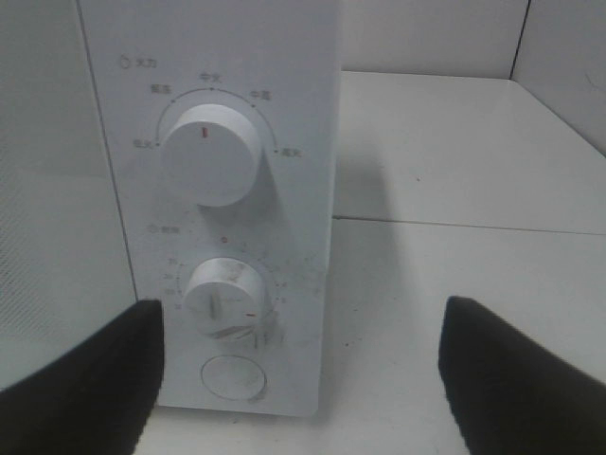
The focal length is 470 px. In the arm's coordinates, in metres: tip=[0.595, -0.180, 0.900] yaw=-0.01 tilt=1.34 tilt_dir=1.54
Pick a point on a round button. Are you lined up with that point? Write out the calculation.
Round button: pixel (233, 376)
Where the gripper would land if lowered vertically: below the image
Error right in the image ≈ -0.025 m
Error up in the image ≈ 0.083 m
Image right, in the arm's axes = (cos(yaw), sin(yaw)) = (cos(-0.01), sin(-0.01)) = (1.000, -0.010)
Image up, in the arm's axes = (-sin(yaw), cos(yaw)) = (0.010, 1.000)
Move = error right * image right + error up * image up = -0.025 * (1.000, -0.010) + 0.083 * (0.010, 1.000) = (-0.024, 0.083) m
Goal = tip + move = (0.595, -0.180) + (-0.024, 0.083) = (0.571, -0.097) m
Length of the move = sqrt((-0.024)^2 + 0.083^2) = 0.086 m
Lined up (within 0.02 m)? 0.086 >= 0.02, so no
